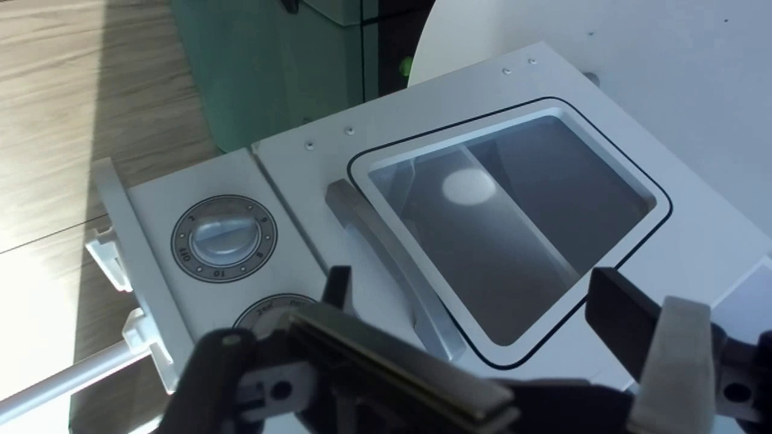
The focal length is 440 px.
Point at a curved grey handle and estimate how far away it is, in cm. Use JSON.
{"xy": [438, 333], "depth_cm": 22.5}
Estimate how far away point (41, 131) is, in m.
1.748
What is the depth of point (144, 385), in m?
2.114
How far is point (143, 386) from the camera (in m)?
2.112
